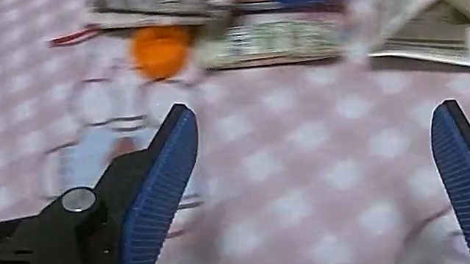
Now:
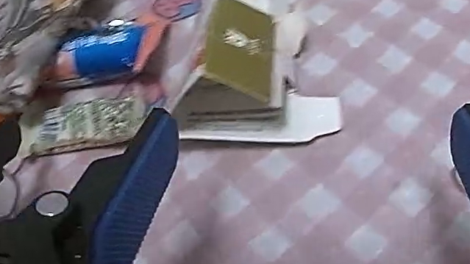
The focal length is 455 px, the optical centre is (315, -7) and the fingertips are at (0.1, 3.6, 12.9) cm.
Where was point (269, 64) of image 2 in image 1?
out of view
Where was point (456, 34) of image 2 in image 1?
out of view
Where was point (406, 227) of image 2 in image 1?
out of view
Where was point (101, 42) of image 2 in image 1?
out of view
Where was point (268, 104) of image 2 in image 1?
[456, 36]
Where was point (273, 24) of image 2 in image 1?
out of view
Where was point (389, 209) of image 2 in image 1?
out of view
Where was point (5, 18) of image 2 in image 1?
out of view
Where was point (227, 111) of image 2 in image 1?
[419, 39]
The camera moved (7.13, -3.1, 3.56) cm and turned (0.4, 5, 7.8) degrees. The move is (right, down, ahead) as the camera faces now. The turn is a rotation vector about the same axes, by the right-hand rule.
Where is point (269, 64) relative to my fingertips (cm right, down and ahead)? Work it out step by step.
In image 1: out of view, so can't triangulate
Depth: about 17.2 cm
Right of the camera = (x - centre x) * depth / focal length = (269 - 315) * 17.2 / 455 = -1.7 cm
Down from the camera = (y - centre y) * depth / focal length = (64 - (-7)) * 17.2 / 455 = 2.7 cm
Offset = (right, down, depth) - fingertips = (-1.7, 2.7, 17.2) - (0.1, 3.6, 12.9) = (-1.8, -0.9, 4.3) cm
Between the fingers? no
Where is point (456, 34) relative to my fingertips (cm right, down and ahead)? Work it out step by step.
In image 1: out of view, so can't triangulate
Depth: about 20.6 cm
Right of the camera: about 6.6 cm
Down from the camera: about 1.9 cm
Offset = (right, down, depth) - fingertips = (6.6, 1.9, 20.6) - (0.1, 3.6, 12.9) = (6.5, -1.7, 7.7) cm
Between the fingers? no
